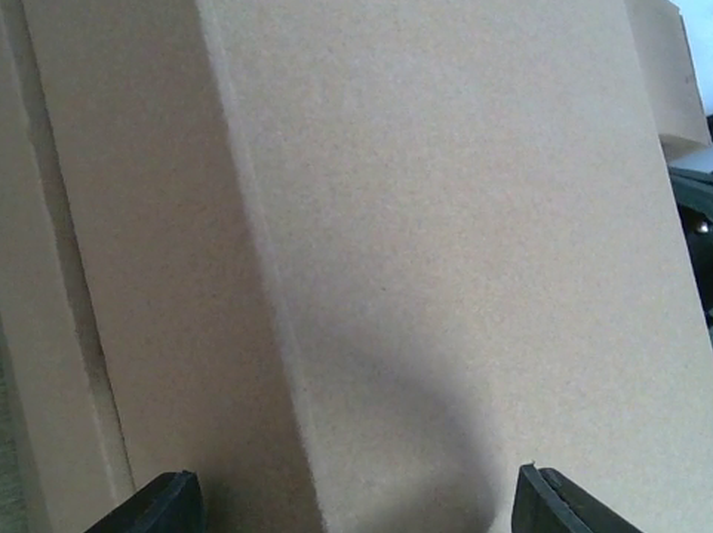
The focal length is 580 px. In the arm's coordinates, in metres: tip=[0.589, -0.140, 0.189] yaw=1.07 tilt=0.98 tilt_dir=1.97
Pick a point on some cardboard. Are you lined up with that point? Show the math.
Cardboard: pixel (657, 27)
Spot straight below the gripper: (359, 503)
Offset right in the picture ≈ 0.255 m
Offset up in the picture ≈ 0.249 m
Picture right, in the arm's axes = (cos(yaw), sin(yaw)) = (cos(1.07), sin(1.07)) = (0.480, 0.877)
Picture up, in the arm's axes = (-sin(yaw), cos(yaw)) = (-0.877, 0.480)
Move = offset right × picture right + offset up × picture up = 0.255 × (0.480, 0.877) + 0.249 × (-0.877, 0.480) = (-0.096, 0.343) m
Target = tip + move = (0.589, -0.140) + (-0.096, 0.343) = (0.493, 0.203) m
Distance to move = √((-0.096)² + 0.343²) = 0.356 m
Lined up (within 0.02 m)? 0.356 ≥ 0.02, so no
